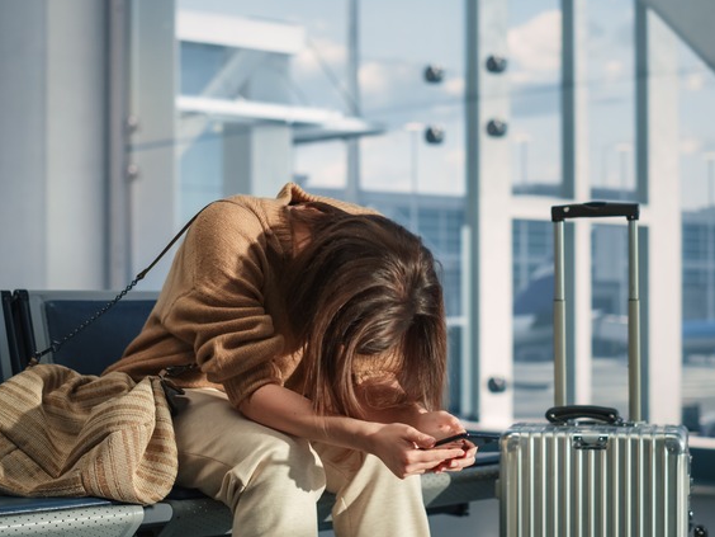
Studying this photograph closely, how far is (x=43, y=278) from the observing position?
625 cm

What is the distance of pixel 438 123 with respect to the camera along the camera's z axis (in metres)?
5.49

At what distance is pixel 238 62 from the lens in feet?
20.4

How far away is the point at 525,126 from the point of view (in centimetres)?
532

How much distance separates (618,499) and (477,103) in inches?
134

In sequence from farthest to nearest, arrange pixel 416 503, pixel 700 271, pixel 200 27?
1. pixel 200 27
2. pixel 700 271
3. pixel 416 503

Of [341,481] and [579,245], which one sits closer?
[341,481]

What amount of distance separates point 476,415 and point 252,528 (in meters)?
3.60

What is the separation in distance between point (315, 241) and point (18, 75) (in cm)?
462

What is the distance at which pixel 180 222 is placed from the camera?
643 centimetres

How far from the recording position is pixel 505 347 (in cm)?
535

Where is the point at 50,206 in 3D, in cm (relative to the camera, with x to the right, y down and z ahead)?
(-157, -32, 625)

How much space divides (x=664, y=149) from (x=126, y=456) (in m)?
3.54

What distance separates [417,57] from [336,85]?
46 cm

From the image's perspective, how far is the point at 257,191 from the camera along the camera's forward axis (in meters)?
6.07

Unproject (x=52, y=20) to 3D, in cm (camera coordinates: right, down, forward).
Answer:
(-155, -126, 623)

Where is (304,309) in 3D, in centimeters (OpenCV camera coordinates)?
(-9, 7, 209)

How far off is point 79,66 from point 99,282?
1146 millimetres

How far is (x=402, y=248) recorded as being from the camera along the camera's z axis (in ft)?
6.85

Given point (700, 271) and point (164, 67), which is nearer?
point (700, 271)

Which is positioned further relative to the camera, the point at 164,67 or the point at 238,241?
the point at 164,67

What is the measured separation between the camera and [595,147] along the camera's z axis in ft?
16.9

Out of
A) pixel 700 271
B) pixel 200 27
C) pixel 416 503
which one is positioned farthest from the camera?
pixel 200 27
